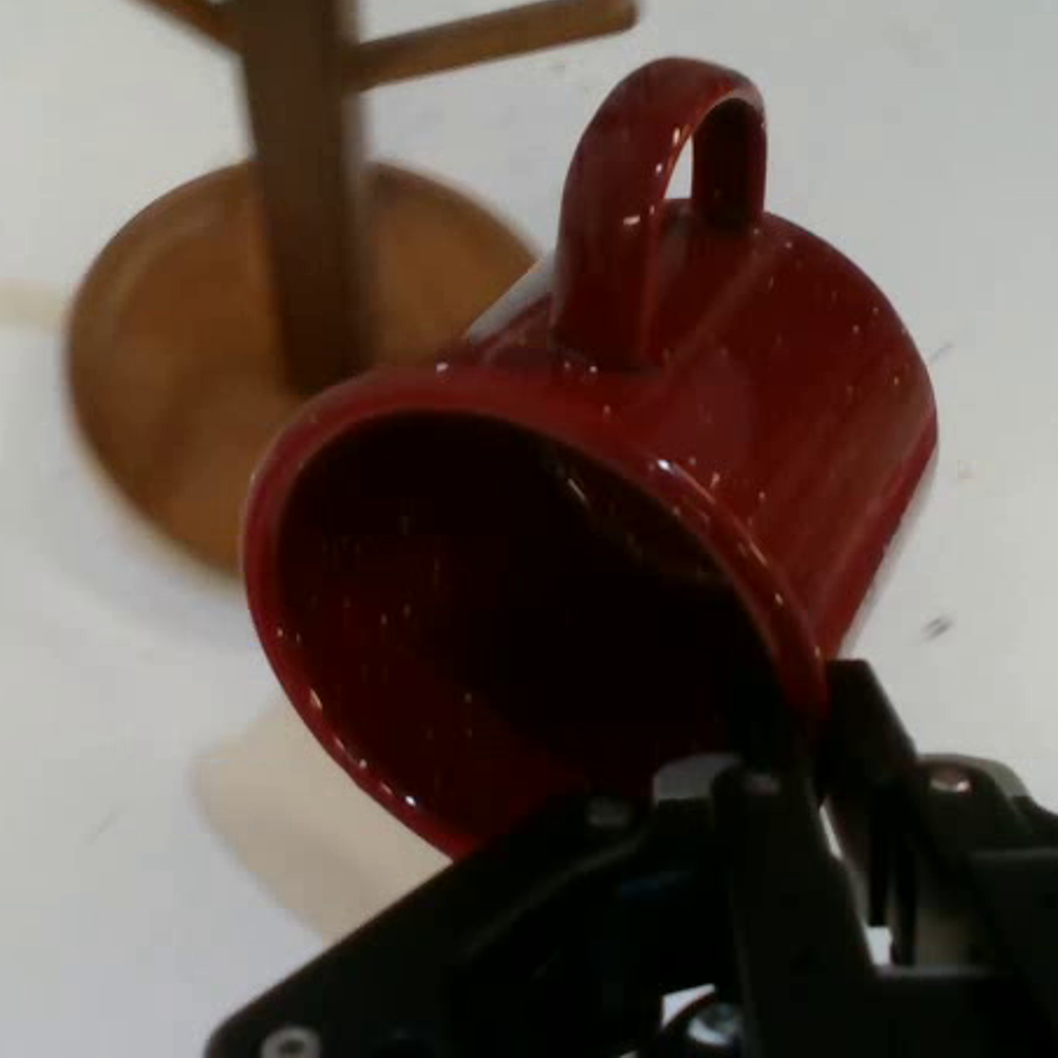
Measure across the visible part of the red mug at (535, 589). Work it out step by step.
True size ≈ 10.8 cm
Opposite edges: (353, 776), (853, 265)
Size in the image = √((853 − 353)² + (776 − 265)²) = 715 px
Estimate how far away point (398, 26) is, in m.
0.499
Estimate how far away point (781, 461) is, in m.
0.175
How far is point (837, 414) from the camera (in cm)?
19.2
